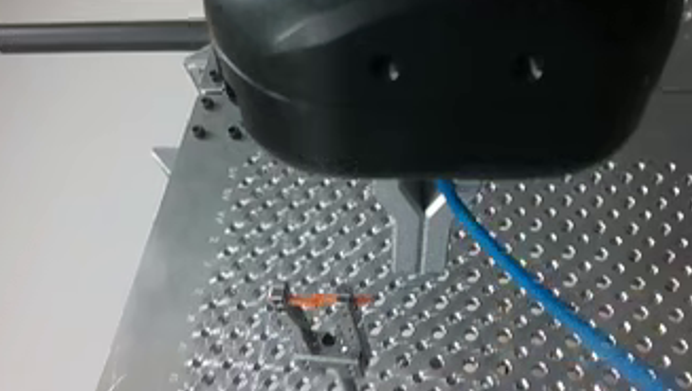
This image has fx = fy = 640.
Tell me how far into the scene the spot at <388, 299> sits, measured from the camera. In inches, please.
Estimated at 16.2 in.
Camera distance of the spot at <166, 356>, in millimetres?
Maybe 414 mm.
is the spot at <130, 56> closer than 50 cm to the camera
No
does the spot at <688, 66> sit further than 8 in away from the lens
Yes
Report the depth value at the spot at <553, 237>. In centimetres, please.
It's about 42.0 cm away.
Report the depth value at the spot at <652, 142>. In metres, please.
Close to 0.448 m.
